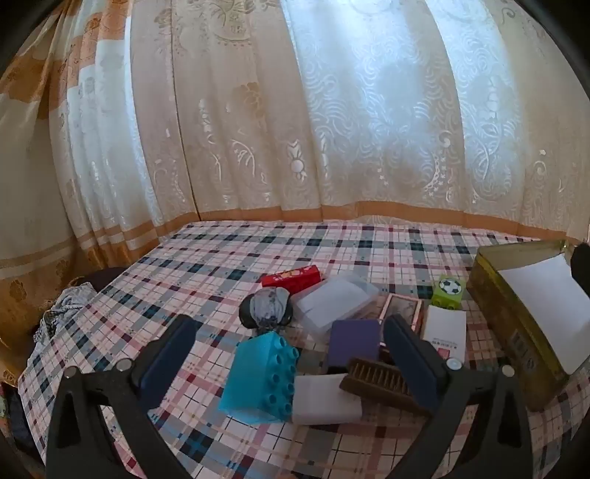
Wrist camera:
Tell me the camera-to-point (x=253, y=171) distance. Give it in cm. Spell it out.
Forty-three centimetres.
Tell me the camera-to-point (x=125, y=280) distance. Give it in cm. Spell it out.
Thirty-four centimetres.
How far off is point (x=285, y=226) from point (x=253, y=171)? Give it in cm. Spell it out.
Thirteen centimetres.
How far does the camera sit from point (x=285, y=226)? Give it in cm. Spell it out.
Forty-four centimetres.
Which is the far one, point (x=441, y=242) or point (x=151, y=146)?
Point (x=151, y=146).
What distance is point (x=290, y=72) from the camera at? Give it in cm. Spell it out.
Twenty-nine centimetres.
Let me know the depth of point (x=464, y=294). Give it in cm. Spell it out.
Twenty-one centimetres.
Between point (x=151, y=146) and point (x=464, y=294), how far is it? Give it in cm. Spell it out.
Sixty-six centimetres.
